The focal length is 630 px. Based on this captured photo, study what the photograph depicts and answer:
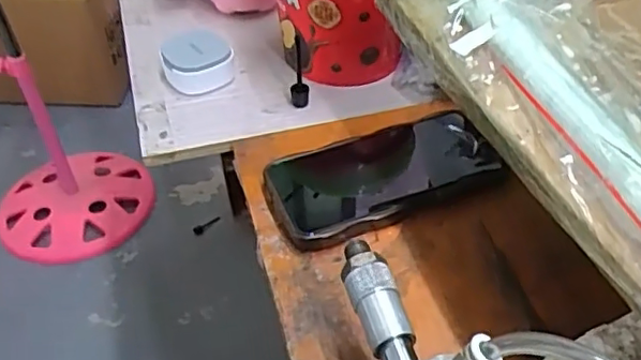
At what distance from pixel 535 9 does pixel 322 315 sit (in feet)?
0.714

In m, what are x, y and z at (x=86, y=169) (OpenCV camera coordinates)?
(-0.511, -0.025, 1.476)

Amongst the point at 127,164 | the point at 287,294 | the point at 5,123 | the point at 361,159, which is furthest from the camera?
the point at 5,123

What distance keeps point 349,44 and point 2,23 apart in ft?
2.690

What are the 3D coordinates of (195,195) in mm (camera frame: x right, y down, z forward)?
(-274, 33, 1468)

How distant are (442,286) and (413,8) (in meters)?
0.174

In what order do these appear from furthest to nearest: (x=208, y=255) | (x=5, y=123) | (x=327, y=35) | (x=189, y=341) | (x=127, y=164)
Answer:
(x=5, y=123)
(x=127, y=164)
(x=208, y=255)
(x=189, y=341)
(x=327, y=35)

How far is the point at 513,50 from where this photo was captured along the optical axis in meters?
0.314

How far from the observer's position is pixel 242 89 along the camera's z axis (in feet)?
1.786

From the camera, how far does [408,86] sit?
539mm

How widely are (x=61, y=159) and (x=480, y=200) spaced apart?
1.228 metres

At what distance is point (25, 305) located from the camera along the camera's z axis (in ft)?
4.236

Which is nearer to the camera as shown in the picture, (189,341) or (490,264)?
(490,264)

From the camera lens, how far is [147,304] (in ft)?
4.174

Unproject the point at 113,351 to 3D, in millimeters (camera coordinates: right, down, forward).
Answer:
(-369, 310, 1216)

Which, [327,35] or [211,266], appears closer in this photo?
[327,35]

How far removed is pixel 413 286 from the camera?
0.394m

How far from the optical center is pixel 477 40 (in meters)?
0.331

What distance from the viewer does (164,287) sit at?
129.4 centimetres

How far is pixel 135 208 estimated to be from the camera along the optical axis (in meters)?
1.402

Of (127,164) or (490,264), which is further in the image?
(127,164)

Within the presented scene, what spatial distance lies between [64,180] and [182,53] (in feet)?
3.302

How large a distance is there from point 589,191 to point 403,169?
0.378m
